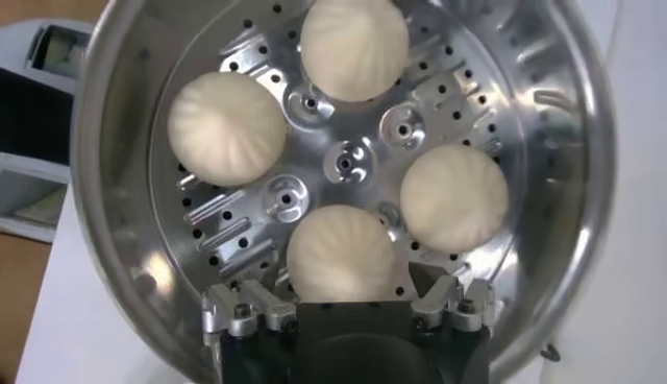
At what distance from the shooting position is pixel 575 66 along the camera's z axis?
0.670ft

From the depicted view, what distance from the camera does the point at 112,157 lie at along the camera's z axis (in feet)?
0.641

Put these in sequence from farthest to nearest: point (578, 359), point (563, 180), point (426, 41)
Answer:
point (578, 359) → point (426, 41) → point (563, 180)

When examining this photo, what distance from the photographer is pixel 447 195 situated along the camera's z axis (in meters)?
0.229

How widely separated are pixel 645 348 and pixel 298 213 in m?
0.471

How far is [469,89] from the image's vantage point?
0.862 feet

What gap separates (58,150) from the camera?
778 mm

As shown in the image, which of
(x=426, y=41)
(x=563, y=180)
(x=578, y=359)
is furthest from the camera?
(x=578, y=359)

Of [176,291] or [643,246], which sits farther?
[643,246]

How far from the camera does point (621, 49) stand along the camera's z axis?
0.434m

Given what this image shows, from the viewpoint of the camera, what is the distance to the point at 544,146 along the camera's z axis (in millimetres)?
240

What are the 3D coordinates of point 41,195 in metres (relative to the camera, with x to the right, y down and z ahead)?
(-0.820, -0.007, 0.944)

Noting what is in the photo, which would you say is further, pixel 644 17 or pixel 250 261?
pixel 644 17

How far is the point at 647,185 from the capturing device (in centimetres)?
42.8

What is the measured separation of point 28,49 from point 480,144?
111.4cm

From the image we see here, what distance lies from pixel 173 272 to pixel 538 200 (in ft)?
0.848

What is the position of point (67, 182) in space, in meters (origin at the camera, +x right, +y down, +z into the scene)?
(-0.677, -0.040, 0.856)

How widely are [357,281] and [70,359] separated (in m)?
0.362

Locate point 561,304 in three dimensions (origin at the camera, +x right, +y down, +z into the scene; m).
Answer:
(0.129, 0.061, 0.195)

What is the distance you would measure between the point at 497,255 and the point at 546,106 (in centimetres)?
11.0

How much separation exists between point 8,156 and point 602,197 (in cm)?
114.7

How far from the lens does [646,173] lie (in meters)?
0.429
